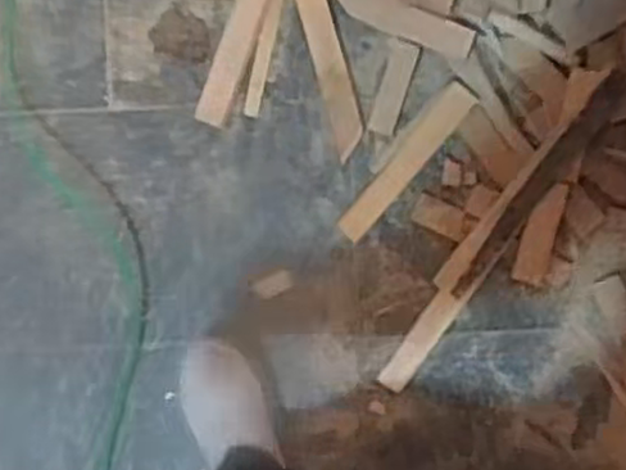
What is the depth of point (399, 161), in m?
1.141
